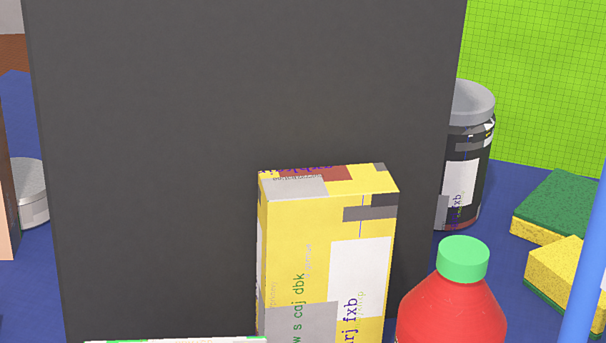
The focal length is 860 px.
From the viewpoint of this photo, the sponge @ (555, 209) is 82 cm away.
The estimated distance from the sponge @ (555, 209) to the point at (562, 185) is 5 cm.
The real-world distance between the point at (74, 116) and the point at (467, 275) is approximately 27 cm.
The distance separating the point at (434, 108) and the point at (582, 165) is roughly 67 cm.
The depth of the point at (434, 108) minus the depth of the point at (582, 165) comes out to -60 cm.
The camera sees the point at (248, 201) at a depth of 62 cm.
